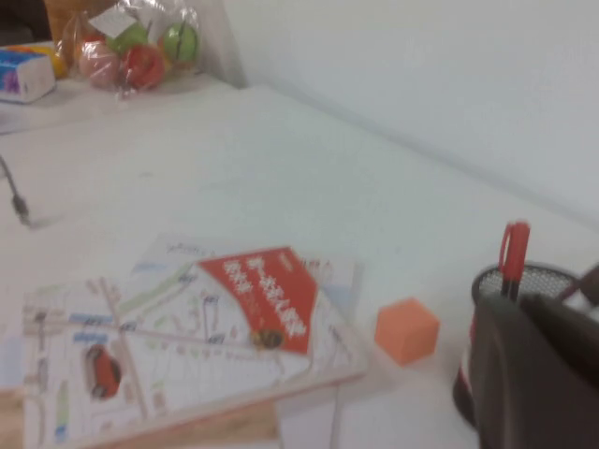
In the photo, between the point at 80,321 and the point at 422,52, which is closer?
the point at 80,321

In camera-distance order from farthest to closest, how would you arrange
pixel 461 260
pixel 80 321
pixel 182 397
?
pixel 461 260
pixel 80 321
pixel 182 397

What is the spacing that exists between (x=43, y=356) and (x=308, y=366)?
19.4cm

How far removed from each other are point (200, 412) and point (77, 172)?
45.6 cm

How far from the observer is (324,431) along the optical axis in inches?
14.78

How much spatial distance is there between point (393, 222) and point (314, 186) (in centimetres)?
12.3

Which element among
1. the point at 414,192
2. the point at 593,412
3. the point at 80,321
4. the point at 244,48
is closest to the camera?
the point at 593,412

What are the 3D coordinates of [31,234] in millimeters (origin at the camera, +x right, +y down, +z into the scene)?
(-267, 4, 585)

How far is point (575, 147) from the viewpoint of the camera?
2.134 feet

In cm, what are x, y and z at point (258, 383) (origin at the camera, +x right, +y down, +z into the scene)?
(-2.3, 10.8, 39.8)

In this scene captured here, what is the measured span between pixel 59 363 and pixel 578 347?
0.393m

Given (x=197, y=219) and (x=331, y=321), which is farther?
(x=197, y=219)

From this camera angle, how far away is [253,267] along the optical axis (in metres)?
0.526

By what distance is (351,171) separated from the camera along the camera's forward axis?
2.512 ft

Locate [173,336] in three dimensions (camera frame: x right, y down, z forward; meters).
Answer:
(-0.091, 0.082, 0.438)

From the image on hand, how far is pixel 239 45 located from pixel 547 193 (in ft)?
2.261

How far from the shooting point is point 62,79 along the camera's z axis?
1120 millimetres

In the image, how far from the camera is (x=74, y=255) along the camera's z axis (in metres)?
0.554

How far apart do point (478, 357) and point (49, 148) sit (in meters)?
0.789

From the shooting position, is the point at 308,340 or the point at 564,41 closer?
the point at 308,340

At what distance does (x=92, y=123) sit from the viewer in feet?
2.932

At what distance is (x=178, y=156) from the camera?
31.08 inches

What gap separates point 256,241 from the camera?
23.19 inches
